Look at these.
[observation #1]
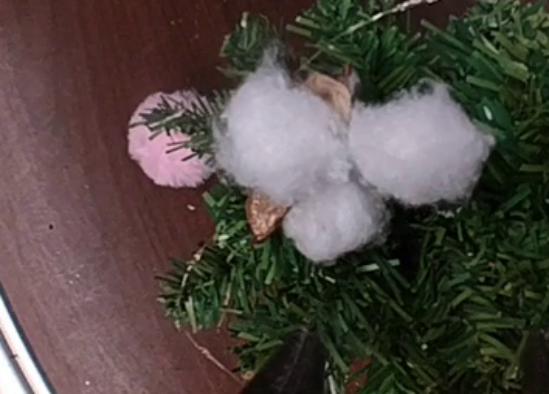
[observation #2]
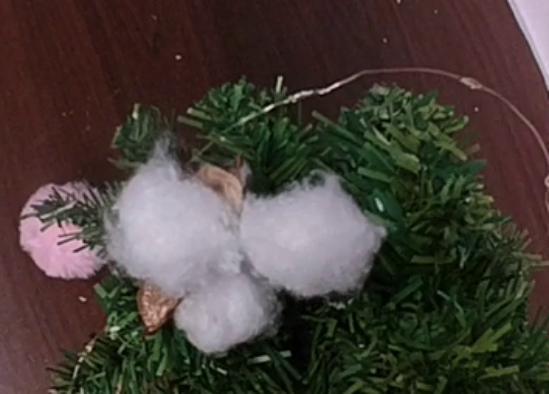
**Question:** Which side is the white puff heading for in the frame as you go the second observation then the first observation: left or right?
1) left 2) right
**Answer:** 2)

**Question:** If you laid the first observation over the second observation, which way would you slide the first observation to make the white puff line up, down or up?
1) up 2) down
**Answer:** 2)

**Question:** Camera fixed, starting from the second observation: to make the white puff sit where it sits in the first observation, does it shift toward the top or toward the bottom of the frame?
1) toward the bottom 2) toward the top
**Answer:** 2)

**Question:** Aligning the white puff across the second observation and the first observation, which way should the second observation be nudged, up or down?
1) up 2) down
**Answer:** 1)

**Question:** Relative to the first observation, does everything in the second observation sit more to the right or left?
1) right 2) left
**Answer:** 2)

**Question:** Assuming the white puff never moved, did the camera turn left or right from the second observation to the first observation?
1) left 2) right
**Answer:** 1)

